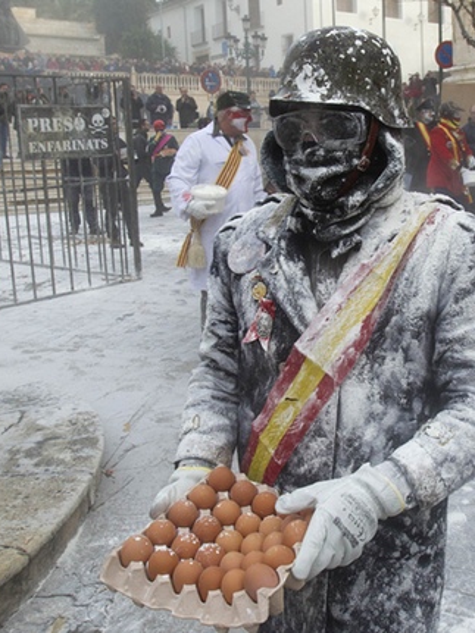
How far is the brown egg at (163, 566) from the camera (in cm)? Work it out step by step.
Edge pixels: (171, 549), (149, 580)
Physical size ≈ 8.0 cm
Size in the image = sqrt((171 - 149)^2 + (580 - 549)^2) = 38 px
Focal length ≈ 730 px
Distance = focal length * physical size / size in the image = 730 * 8.0 / 38 = 153.7 cm
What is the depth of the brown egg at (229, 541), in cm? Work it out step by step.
Edge pixels: (215, 540), (242, 540)
Physical size ≈ 6.0 cm
Size in the image = 242 - 215 = 27 px
Distance = focal length * physical size / size in the image = 730 * 6.0 / 27 = 162.2 cm
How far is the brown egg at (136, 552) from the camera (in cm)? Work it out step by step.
Edge pixels: (118, 550), (154, 550)
Physical size ≈ 7.5 cm
Size in the image = 154 - 118 = 36 px
Distance = focal length * physical size / size in the image = 730 * 7.5 / 36 = 152.1 cm
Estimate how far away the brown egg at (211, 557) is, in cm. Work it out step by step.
Edge pixels: (195, 555), (223, 555)
Physical size ≈ 6.1 cm
Size in the image = 223 - 195 = 28 px
Distance = focal length * physical size / size in the image = 730 * 6.1 / 28 = 159.0 cm
